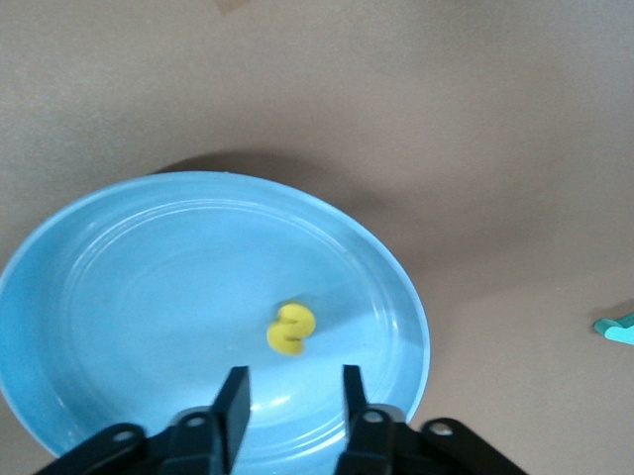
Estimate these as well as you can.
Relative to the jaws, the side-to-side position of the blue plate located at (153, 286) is 68mm to the left.
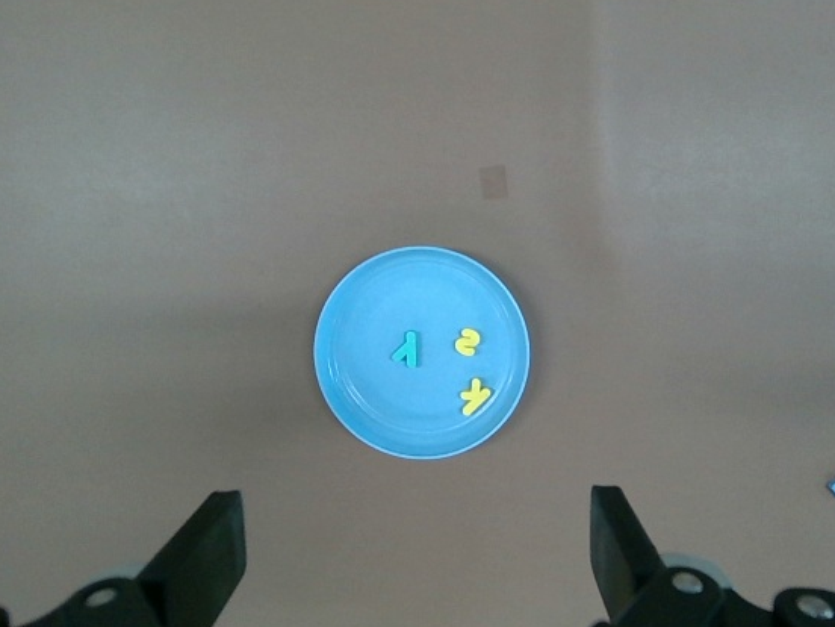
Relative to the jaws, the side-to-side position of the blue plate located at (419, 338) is 26mm to the left.
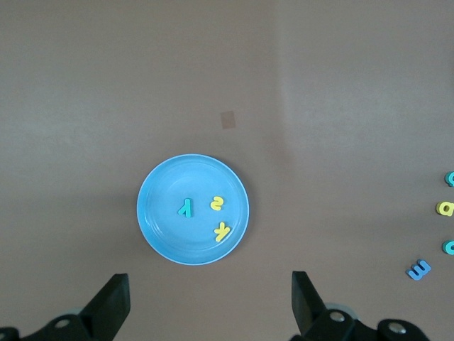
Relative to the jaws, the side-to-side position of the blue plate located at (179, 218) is 82mm to the left.
